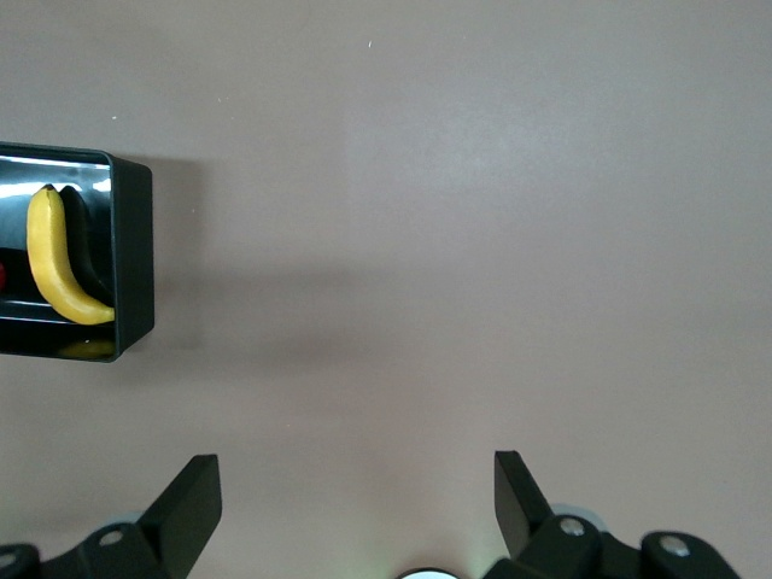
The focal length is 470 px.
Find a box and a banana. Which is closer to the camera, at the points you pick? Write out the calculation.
Box: at (113, 186), depth ≈ 50.2 cm
Banana: at (60, 288), depth ≈ 57.7 cm
Depths: 50.2 < 57.7
Closer to the camera: box
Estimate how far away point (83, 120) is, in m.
0.59
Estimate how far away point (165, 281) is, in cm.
62.3
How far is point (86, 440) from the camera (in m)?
0.67
